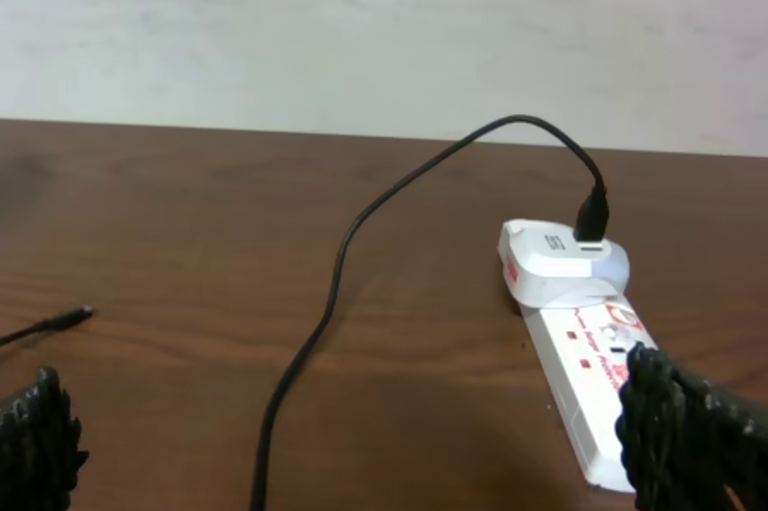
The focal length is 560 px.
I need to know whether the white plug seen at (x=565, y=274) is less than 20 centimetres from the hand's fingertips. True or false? False
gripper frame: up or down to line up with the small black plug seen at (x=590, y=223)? down
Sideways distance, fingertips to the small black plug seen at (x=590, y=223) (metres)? 0.15 right
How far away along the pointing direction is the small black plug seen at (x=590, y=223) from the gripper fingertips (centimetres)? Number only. 23
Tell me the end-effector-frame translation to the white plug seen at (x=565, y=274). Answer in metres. 0.13 right, 0.09 down, 0.21 forward
